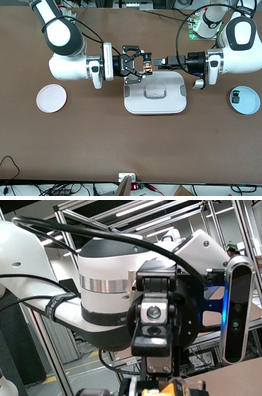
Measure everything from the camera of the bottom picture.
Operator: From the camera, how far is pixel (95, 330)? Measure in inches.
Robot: 13.6
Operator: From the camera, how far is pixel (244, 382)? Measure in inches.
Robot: 40.5
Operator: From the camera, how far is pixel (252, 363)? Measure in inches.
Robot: 46.0
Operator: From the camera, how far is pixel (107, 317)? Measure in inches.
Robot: 12.7
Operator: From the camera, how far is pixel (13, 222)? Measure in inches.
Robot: 15.4
